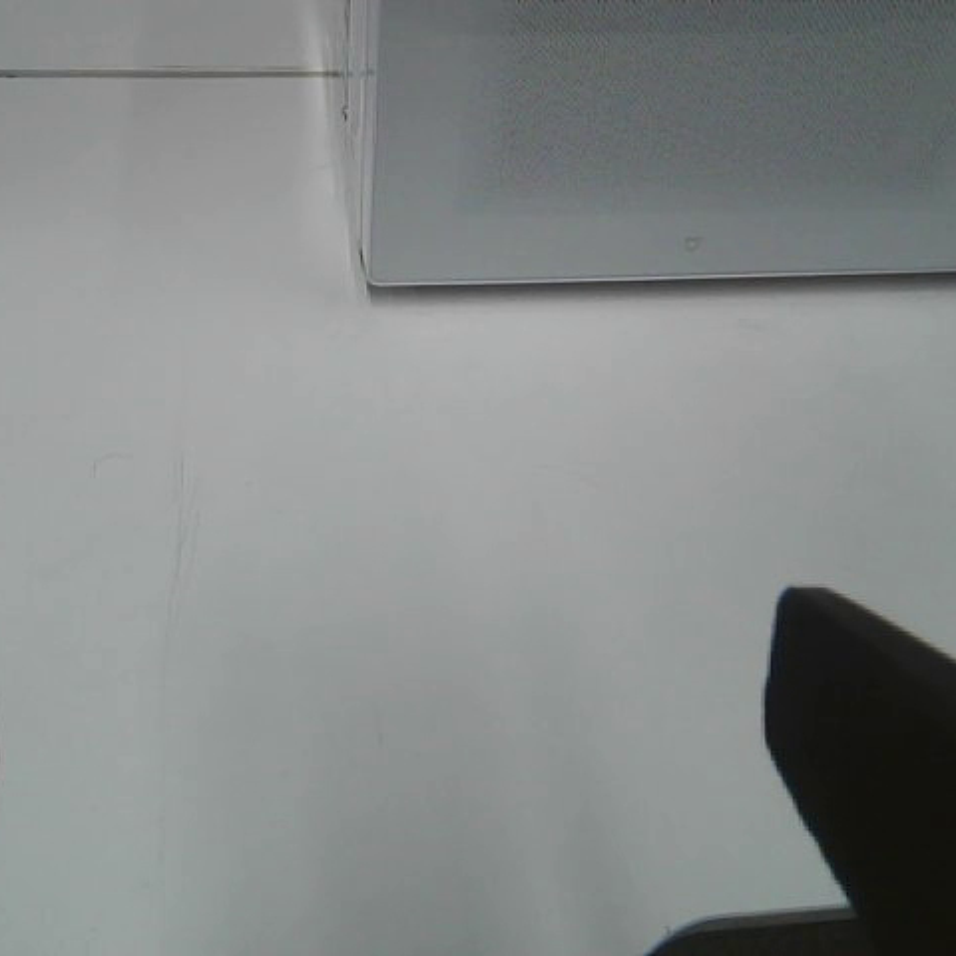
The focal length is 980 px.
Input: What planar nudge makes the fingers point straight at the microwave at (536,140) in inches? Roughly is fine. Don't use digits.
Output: three inches to the right, then one inch up
